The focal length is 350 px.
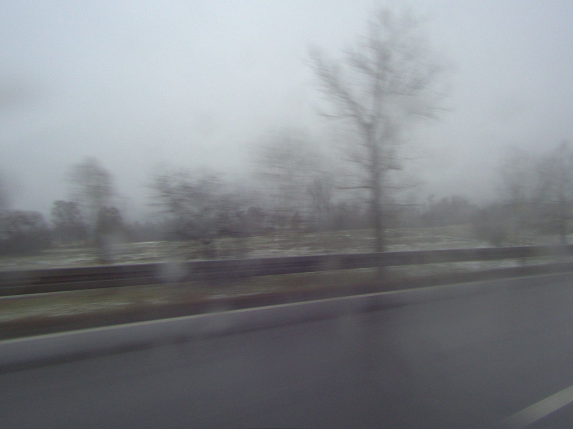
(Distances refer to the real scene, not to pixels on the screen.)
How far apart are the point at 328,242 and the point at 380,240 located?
1714cm

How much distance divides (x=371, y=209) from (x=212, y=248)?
15196 millimetres

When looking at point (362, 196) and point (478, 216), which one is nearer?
point (362, 196)

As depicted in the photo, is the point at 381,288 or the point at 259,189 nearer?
the point at 381,288

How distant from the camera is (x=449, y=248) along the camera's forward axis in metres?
9.13

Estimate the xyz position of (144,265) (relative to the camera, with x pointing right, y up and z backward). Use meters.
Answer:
(-2.12, -0.73, -5.16)

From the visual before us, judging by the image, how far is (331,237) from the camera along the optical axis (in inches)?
542

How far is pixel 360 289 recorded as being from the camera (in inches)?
290

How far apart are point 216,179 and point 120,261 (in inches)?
1195

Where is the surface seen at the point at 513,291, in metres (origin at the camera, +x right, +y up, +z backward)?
(4.50, -1.47, -7.15)

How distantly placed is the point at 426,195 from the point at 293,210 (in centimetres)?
1720

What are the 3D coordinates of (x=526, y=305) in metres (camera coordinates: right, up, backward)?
(4.03, -1.48, -6.06)

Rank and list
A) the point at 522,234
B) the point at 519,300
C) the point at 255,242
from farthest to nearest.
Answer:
the point at 522,234
the point at 255,242
the point at 519,300

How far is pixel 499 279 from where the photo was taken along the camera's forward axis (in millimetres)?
8874

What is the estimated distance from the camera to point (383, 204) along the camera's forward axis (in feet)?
98.9

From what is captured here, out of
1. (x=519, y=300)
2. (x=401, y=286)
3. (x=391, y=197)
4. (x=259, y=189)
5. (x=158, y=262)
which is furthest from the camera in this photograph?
(x=391, y=197)

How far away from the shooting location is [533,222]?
20.9m

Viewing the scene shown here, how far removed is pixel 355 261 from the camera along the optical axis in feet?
24.2

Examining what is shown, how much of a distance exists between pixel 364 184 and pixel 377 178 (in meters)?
1.55

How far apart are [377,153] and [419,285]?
73.7 feet

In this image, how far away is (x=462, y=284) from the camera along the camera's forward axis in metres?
8.11

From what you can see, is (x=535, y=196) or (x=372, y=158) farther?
(x=372, y=158)

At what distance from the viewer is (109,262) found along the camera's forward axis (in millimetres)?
4949
